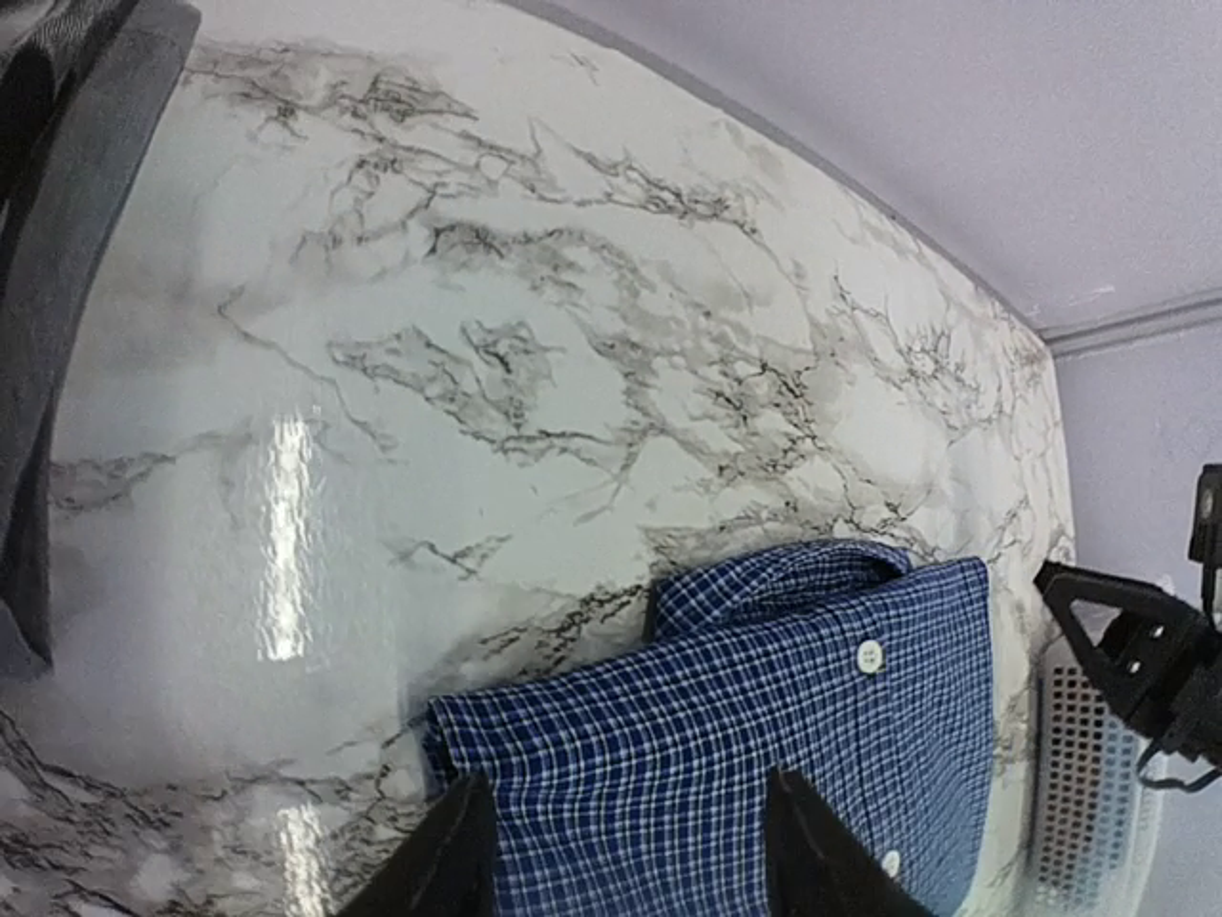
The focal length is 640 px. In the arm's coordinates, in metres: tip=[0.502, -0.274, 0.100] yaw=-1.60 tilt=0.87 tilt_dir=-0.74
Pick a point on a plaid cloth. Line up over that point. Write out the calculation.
Plaid cloth: pixel (625, 765)
Spot straight below the gripper: (466, 735)
Gap right in the picture ≈ 0.043 m
Gap up in the picture ≈ -0.013 m
Picture right, in the arm's axes = (cos(yaw), sin(yaw)) = (cos(-1.60), sin(-1.60)) = (-0.029, -1.000)
Picture up, in the arm's axes = (-sin(yaw), cos(yaw)) = (1.000, -0.029)
Move = gap right · picture right + gap up · picture up = 0.043 · (-0.029, -1.000) + (-0.013) · (1.000, -0.029) = (-0.014, -0.043) m
Goal = tip + move = (0.502, -0.274) + (-0.014, -0.043) = (0.488, -0.317) m
Length of the move = √((-0.014)² + (-0.043)²) = 0.045 m
Lined up before the move (within 0.02 m)? 0.045 ≥ 0.02, so no
